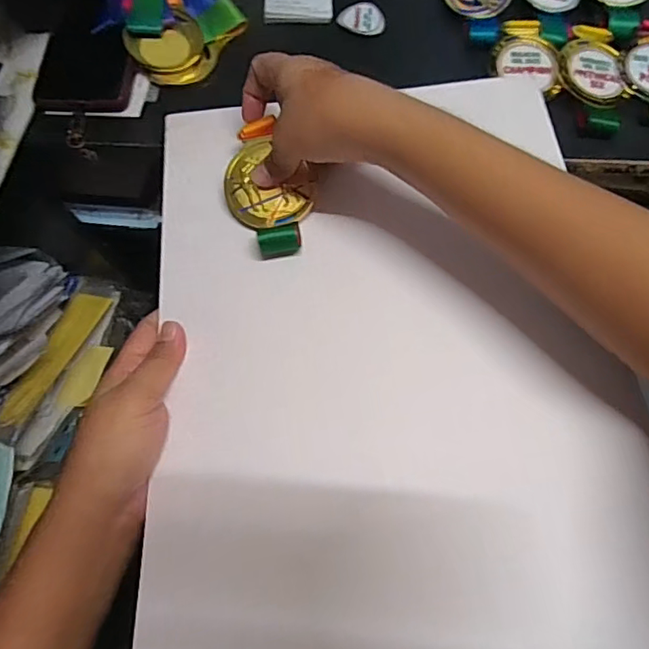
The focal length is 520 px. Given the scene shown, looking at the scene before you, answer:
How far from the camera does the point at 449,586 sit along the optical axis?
282 millimetres

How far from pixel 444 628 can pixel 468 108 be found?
0.362m

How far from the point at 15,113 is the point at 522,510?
49.3 cm

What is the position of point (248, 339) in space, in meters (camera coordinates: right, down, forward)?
(-0.047, 0.009, 0.347)

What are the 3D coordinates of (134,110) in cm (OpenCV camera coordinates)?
(-15.8, -18.2, 45.2)

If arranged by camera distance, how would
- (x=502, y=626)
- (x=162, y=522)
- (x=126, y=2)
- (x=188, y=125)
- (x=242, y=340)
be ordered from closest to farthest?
1. (x=502, y=626)
2. (x=162, y=522)
3. (x=242, y=340)
4. (x=188, y=125)
5. (x=126, y=2)

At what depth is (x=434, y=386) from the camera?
0.322m

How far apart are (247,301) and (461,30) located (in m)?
0.314

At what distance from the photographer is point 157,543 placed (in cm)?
30.6

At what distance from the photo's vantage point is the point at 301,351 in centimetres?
34.2

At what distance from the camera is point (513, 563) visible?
0.280m

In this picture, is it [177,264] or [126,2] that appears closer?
[177,264]

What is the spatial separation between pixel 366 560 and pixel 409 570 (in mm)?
25

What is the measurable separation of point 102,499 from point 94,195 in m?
0.350

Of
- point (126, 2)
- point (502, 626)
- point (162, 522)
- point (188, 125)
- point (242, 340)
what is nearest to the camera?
point (502, 626)

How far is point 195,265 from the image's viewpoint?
36.8 centimetres

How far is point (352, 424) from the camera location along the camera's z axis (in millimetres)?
322

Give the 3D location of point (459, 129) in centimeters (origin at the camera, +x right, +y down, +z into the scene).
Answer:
(7.4, -10.6, 26.7)

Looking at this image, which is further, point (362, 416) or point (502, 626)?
point (362, 416)

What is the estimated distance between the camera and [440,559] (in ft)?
0.946

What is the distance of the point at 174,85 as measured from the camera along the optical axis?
45.9 centimetres

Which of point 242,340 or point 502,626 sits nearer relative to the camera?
point 502,626

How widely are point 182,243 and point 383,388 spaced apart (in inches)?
6.84
